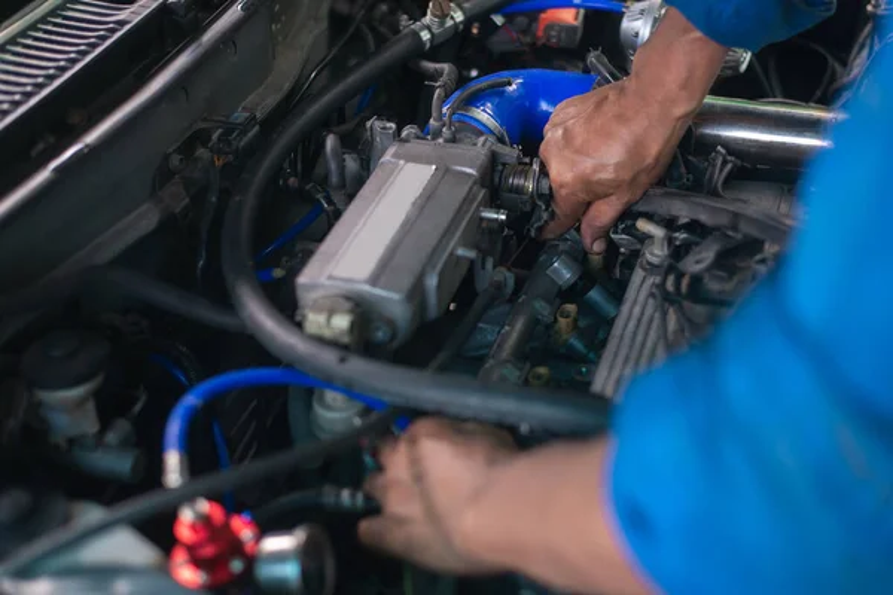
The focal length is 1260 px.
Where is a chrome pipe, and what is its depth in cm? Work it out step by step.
Pixel: (762, 131)
Edge pixels: (692, 127), (828, 134)
Size in the image = √((828 - 692)² + (134 - 127)²) = 136 px
Real size ≈ 12.9 cm
Depth = focal length · real size / size in the image = 1260 · 12.9 / 136 = 119.5 cm
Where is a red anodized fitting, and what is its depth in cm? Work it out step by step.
Pixel: (212, 545)
Edge pixels: (176, 580), (241, 515)
Size in the image = √((241 - 176)² + (580 - 515)²) = 92 px
Real size ≈ 6.4 cm
Depth = focal length · real size / size in the image = 1260 · 6.4 / 92 = 87.7 cm
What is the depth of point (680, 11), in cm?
106.8
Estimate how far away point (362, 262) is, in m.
0.967
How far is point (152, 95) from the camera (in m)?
1.060
